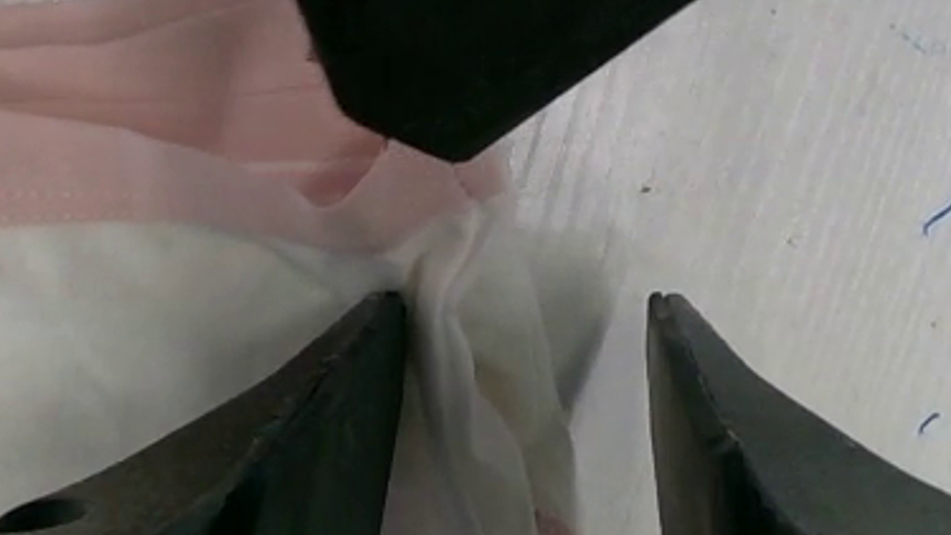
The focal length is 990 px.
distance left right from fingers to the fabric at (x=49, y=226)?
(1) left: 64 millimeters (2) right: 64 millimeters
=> (1)
